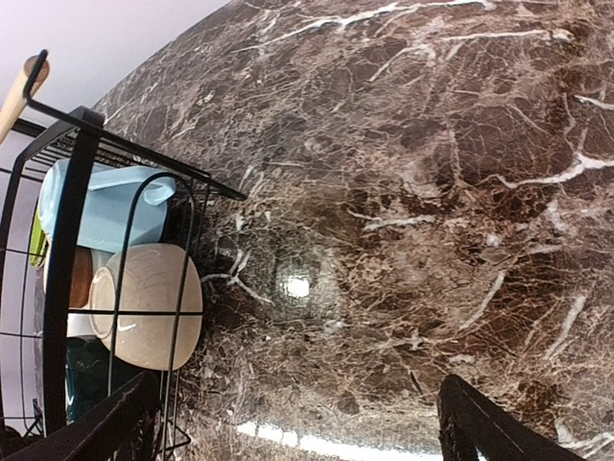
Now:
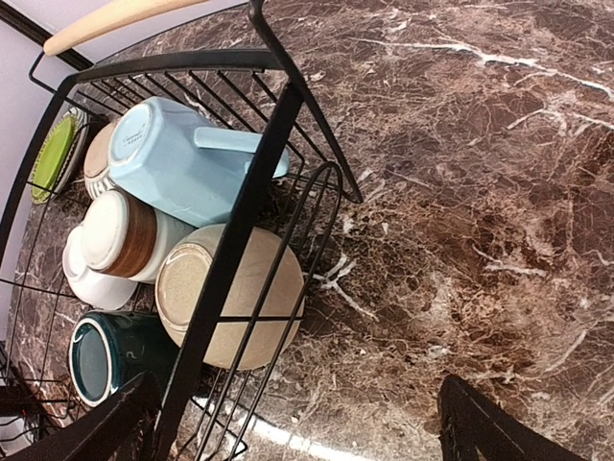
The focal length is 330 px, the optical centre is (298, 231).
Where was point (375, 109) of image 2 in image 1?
[252, 109]
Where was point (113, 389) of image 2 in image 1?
[69, 395]
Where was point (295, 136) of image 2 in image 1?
[196, 156]
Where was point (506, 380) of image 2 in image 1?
[413, 347]
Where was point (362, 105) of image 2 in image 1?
[241, 110]
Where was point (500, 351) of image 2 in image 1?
[398, 314]
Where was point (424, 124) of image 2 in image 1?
[292, 107]
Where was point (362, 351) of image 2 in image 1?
[267, 337]
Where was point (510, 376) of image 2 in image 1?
[417, 340]
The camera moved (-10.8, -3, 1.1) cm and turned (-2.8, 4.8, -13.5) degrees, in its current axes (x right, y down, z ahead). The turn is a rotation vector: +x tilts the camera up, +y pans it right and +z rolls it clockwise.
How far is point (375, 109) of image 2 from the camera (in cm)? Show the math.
Same point in image 1: (252, 109)
Lens distortion: too large to triangulate
Depth: about 27.8 cm
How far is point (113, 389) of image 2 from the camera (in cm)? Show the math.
Same point in image 1: (69, 395)
Lens distortion: too large to triangulate
Depth: about 18.3 cm
